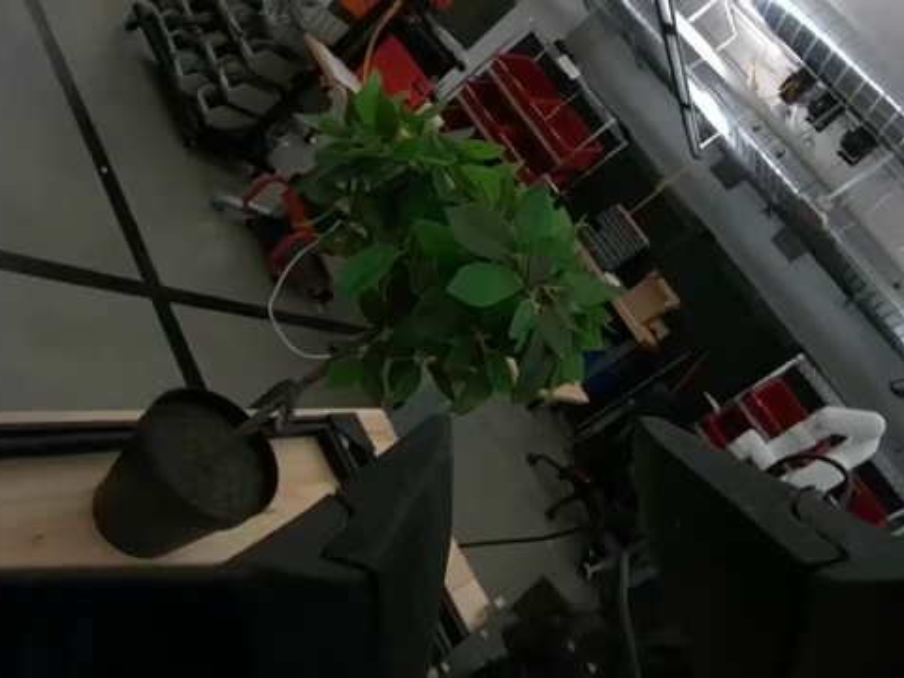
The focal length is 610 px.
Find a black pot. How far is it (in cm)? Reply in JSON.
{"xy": [189, 483], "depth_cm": 44.8}
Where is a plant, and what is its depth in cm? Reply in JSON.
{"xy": [469, 281], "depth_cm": 33.3}
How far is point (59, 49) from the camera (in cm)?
255.1
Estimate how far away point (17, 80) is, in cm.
221.6
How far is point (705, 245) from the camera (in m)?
4.697
